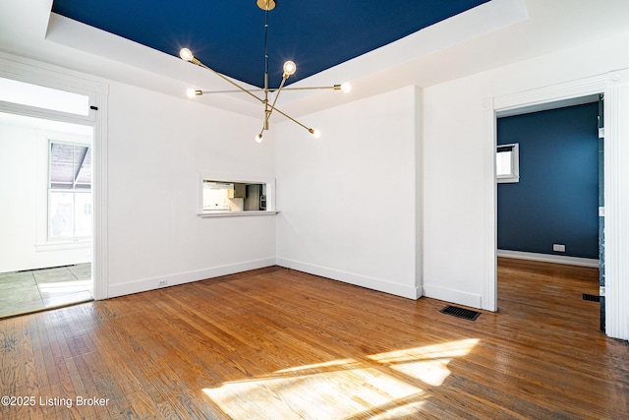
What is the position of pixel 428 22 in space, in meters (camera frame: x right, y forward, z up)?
(1.14, 2.84, 1.89)

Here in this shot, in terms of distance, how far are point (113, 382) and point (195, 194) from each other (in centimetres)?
287

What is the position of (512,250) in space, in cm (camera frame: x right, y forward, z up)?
(422, 601, -86)

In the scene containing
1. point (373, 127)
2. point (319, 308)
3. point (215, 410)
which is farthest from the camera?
point (373, 127)

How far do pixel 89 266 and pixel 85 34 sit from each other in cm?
435

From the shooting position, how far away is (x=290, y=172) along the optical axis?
5.26 meters

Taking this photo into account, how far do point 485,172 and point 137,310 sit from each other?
4.24 meters

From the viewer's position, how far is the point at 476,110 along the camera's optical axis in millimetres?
3250

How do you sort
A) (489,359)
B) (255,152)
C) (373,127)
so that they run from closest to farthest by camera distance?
(489,359)
(373,127)
(255,152)

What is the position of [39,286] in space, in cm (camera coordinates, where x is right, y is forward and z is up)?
(-395, 405, -110)

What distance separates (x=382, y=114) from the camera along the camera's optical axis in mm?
3885

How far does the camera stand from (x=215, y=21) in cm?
286

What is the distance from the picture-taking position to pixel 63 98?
349 centimetres

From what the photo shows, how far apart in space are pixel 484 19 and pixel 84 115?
4.44 metres

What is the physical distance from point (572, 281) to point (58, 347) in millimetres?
6300

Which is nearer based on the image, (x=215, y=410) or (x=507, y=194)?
(x=215, y=410)

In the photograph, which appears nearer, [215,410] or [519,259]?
[215,410]

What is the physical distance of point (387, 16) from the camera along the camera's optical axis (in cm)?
277

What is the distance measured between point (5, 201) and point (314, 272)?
5.38m

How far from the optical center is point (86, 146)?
5.60 meters

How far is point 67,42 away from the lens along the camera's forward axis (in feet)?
9.26

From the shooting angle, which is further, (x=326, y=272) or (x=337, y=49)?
(x=326, y=272)

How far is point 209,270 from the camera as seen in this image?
455 centimetres
